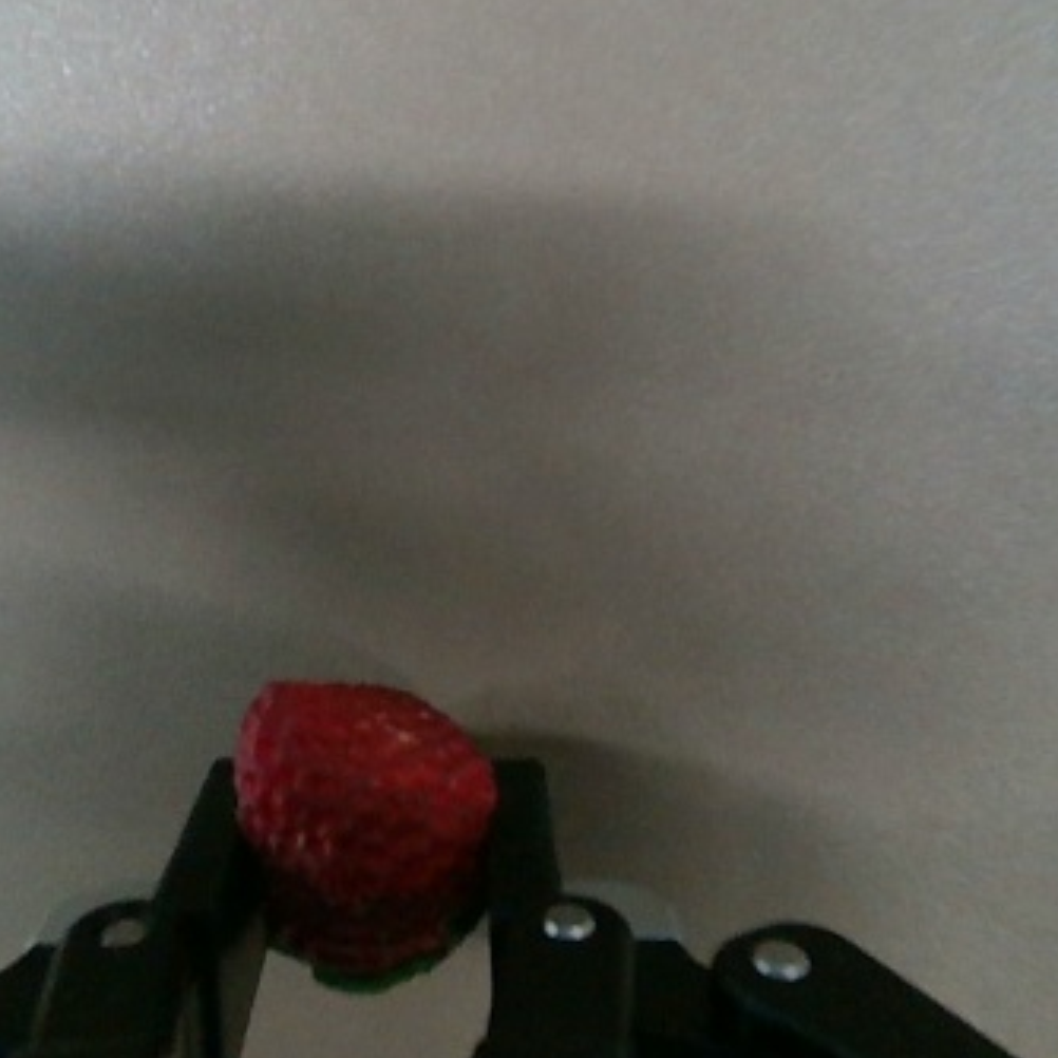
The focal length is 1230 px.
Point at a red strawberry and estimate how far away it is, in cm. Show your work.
Position in the image: (362, 803)
Edges: (365, 685), (365, 989)
Apparent size = 989 − 685 = 304 px
Actual size ≈ 3.3 cm
Distance from the camera = focal length × actual size / apparent size = 1230 × 3.3 / 304 = 13.4 cm
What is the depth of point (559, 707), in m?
0.159
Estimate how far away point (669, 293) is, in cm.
15.0
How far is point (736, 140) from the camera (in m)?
0.147
